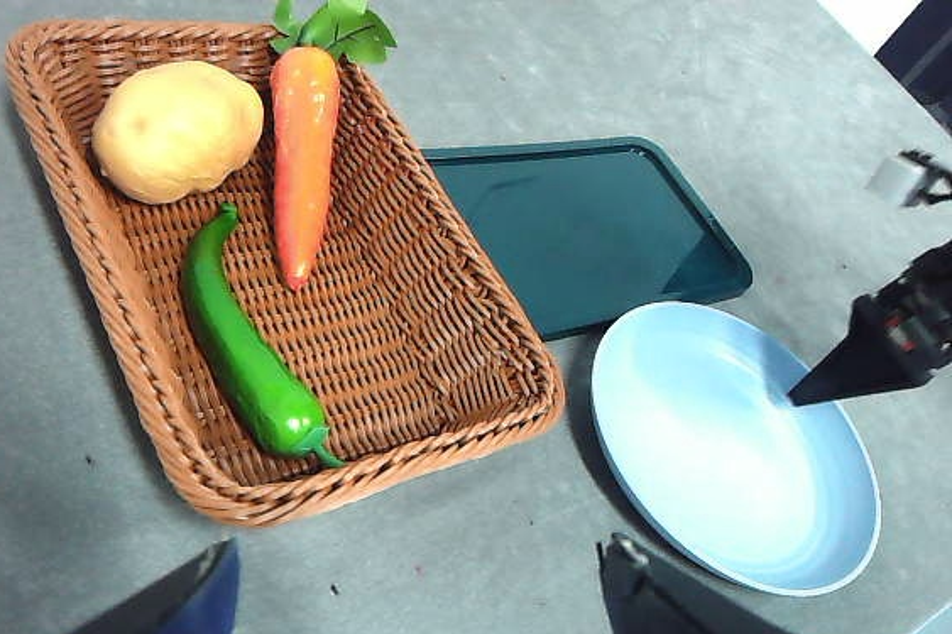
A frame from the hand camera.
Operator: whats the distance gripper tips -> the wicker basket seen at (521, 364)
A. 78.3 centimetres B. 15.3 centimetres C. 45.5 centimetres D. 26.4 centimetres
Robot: D
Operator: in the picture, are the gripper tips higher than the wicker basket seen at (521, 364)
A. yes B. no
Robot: B
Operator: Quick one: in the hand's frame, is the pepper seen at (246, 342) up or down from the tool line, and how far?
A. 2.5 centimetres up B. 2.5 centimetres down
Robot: B
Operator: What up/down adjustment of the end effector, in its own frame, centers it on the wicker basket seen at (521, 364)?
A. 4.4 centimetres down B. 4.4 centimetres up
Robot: A
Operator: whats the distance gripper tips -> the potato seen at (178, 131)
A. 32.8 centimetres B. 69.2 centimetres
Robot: A
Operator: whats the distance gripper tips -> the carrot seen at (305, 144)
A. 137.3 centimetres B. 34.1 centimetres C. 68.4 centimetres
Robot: B
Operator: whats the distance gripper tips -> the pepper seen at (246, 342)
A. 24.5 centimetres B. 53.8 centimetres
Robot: A
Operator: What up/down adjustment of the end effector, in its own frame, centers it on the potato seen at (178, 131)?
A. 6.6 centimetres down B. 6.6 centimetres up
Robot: B
